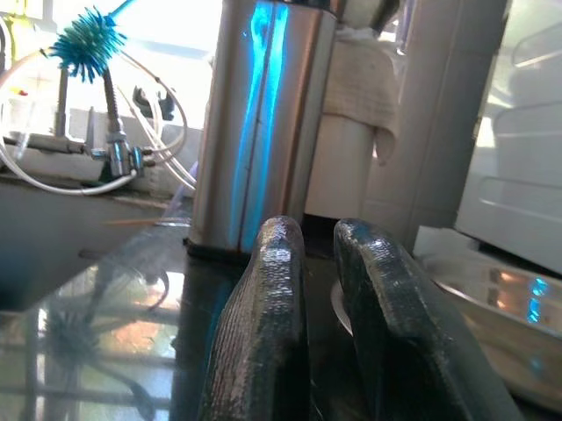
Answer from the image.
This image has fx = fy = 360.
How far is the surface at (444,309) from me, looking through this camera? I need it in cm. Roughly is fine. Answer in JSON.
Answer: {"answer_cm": 6}
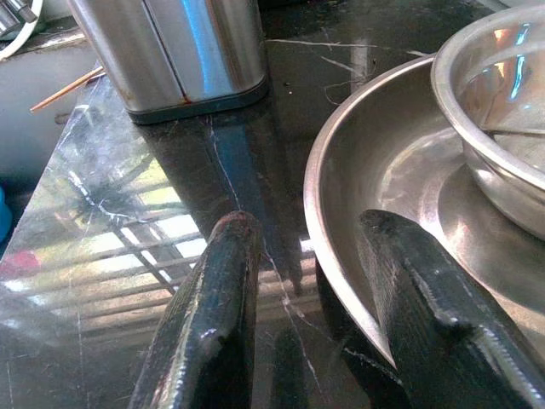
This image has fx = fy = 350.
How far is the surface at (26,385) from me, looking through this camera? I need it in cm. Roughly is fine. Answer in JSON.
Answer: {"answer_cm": 14}
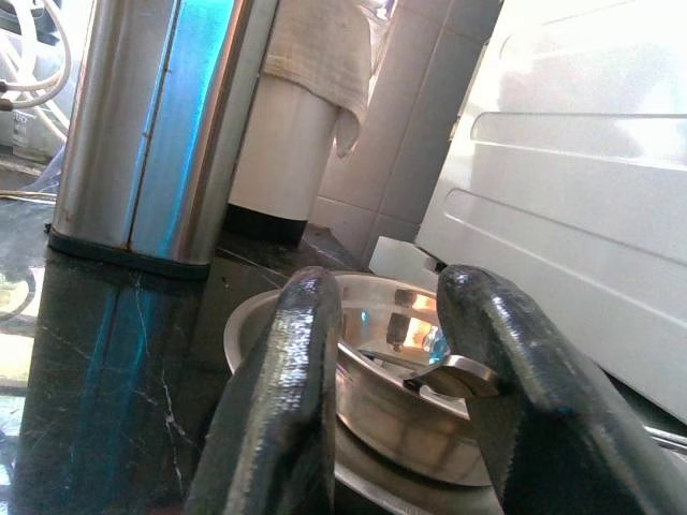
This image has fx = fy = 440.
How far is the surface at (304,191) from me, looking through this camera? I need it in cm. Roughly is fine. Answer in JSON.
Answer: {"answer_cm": 50}
